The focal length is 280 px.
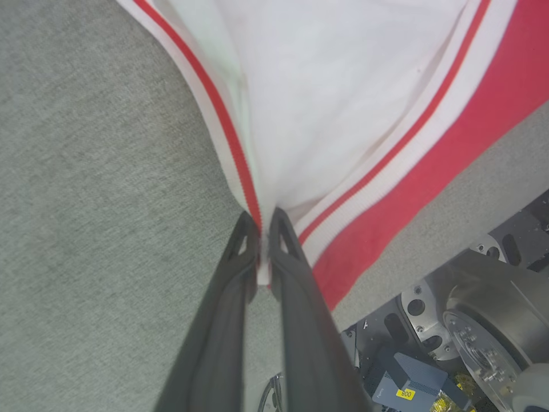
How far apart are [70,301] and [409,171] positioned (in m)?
0.18

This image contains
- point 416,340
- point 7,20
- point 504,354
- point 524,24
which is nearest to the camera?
point 7,20

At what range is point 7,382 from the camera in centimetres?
14.3

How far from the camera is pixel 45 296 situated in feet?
0.44

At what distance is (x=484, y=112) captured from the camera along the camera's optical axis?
0.482 feet

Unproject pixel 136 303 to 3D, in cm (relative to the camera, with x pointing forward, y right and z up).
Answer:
(14.5, -7.1, -5.1)

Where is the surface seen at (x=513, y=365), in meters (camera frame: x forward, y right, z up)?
(0.304, 0.270, -0.181)

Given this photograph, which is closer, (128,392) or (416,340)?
(128,392)

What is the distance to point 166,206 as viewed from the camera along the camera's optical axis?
0.14 m

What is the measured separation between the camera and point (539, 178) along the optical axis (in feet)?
0.56

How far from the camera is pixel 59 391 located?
149mm

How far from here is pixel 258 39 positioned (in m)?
0.12

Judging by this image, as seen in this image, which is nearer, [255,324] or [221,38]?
[221,38]

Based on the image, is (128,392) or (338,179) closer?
(338,179)

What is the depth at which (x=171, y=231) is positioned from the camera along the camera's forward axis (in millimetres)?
138

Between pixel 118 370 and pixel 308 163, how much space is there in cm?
15.2

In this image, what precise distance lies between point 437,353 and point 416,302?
108 millimetres

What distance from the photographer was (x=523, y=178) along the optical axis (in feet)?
0.56

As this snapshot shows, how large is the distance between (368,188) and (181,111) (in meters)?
0.09

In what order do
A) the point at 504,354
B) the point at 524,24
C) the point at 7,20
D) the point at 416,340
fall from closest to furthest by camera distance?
the point at 7,20, the point at 524,24, the point at 504,354, the point at 416,340

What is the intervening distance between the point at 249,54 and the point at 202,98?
2.8cm

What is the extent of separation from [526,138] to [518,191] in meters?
0.03

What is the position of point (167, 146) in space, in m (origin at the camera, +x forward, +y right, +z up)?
(0.129, -0.050, 0.028)
